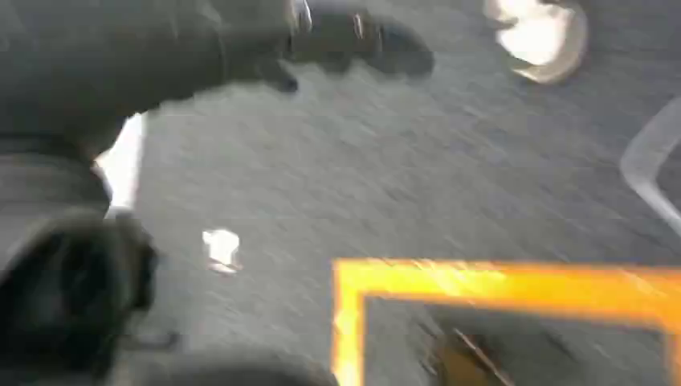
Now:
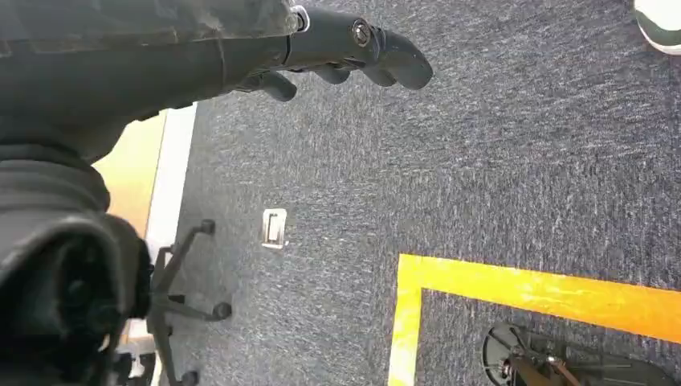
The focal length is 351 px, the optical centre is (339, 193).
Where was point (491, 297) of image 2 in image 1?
[420, 291]
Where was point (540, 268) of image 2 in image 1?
[458, 262]
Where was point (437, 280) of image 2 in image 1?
[370, 281]
